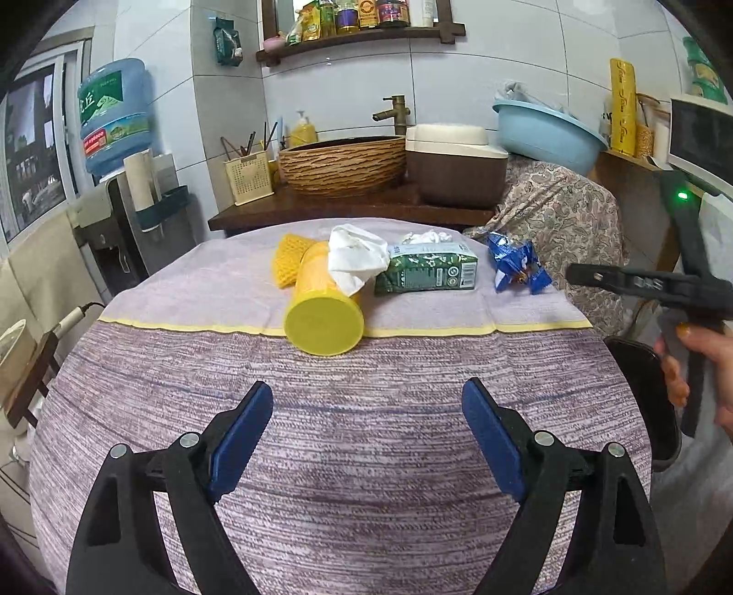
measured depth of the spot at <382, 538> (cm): 13
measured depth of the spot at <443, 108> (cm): 80
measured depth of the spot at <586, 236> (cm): 51
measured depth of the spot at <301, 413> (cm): 21
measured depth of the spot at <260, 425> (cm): 10
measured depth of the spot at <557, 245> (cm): 56
